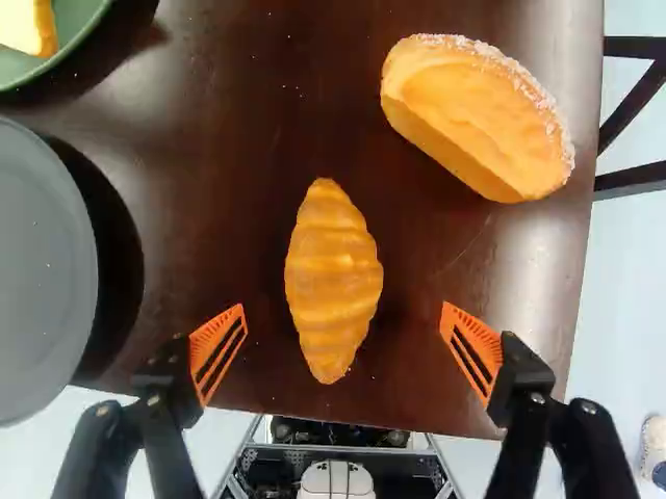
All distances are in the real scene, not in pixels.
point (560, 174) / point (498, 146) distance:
40 millimetres
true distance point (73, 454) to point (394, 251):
194 millimetres
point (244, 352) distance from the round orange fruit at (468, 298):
can't see any round orange fruit
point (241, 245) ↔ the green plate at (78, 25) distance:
221 millimetres
